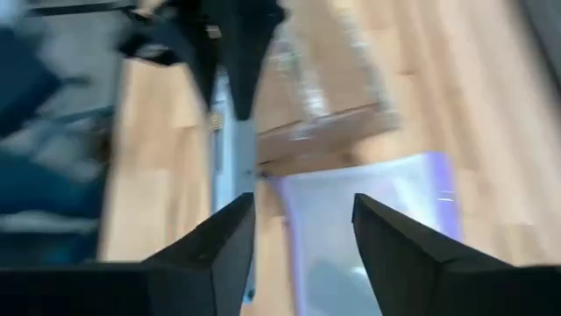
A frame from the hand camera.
Length of the straight line joining the pale wooden tabletop at [159, 167] and pixel [311, 176]? No need to be exact.

Around 25 cm.

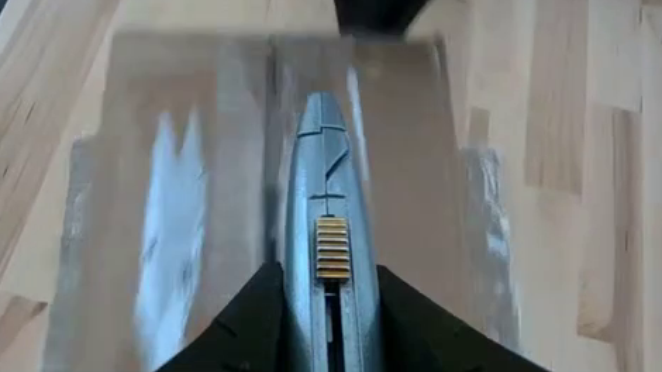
Length of the straight line joining pixel [593, 0] and the grey knife at [324, 196]? No need to be exact.

Around 45 cm.

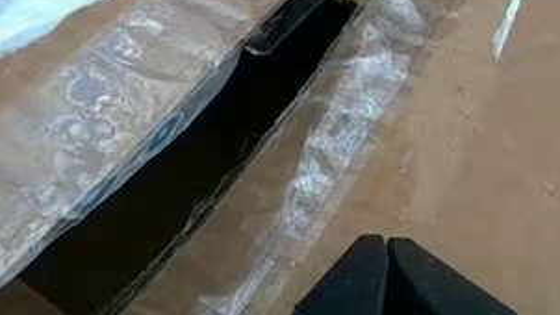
Length of the straight line joining pixel [243, 273] and pixel [65, 76]? No need to be exact.

Around 5 cm.

